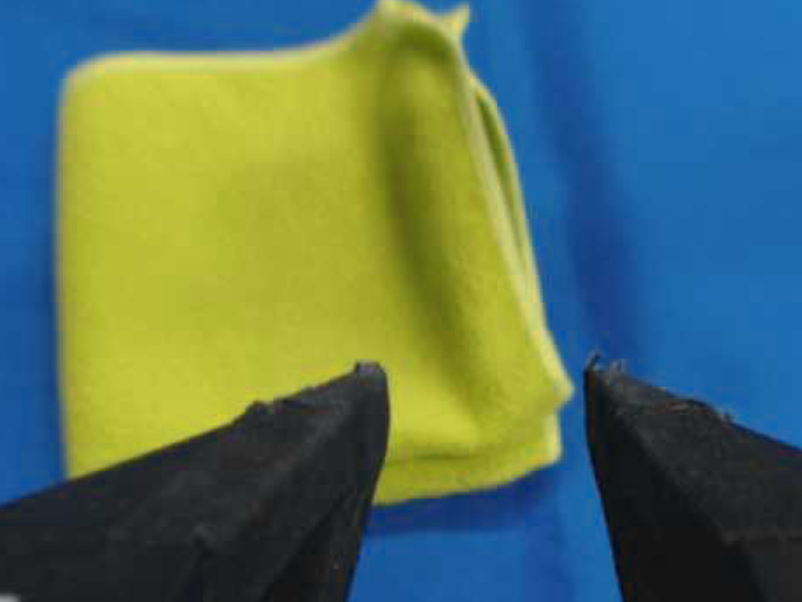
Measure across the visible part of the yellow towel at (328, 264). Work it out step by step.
Physical span ≈ 13.5 cm
Edges: (60, 325), (526, 220)
Span in the image = √((526 − 60)² + (325 − 220)²) = 478 px
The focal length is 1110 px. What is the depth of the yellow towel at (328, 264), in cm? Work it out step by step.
Distance from the camera = focal length × physical span ÷ span in the image = 1110 × 13.5 ÷ 478 = 31.3 cm
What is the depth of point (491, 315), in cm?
28.8
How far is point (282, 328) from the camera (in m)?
0.309
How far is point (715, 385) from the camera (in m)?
0.306
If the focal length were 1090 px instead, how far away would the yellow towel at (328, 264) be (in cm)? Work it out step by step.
Distance from the camera = focal length × physical span ÷ span in the image = 1090 × 13.5 ÷ 478 = 30.8 cm
